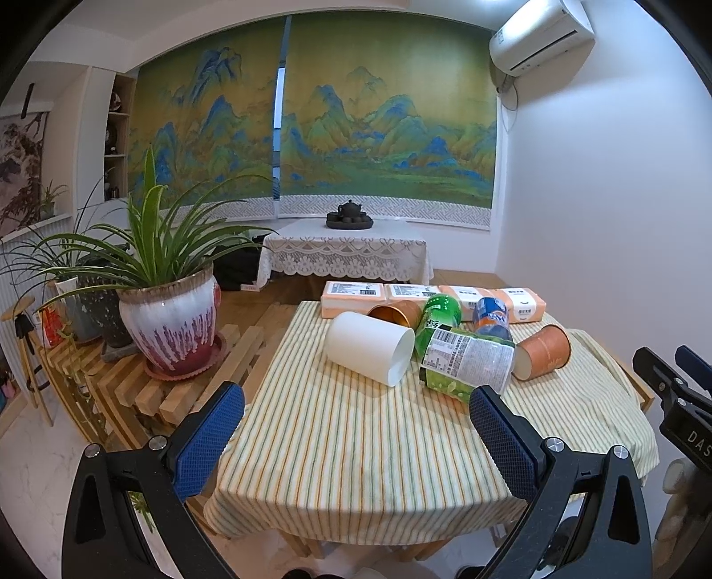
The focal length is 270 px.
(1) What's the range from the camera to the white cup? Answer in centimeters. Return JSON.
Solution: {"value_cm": 31.5}
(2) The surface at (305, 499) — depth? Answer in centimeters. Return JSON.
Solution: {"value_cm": 18.8}
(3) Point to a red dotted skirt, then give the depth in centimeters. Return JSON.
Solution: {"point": null, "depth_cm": null}
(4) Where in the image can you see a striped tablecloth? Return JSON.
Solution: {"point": [356, 446]}
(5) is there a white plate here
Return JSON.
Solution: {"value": false}
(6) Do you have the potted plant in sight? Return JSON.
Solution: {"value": true}
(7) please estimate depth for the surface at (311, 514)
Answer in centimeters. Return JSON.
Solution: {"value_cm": 18.5}
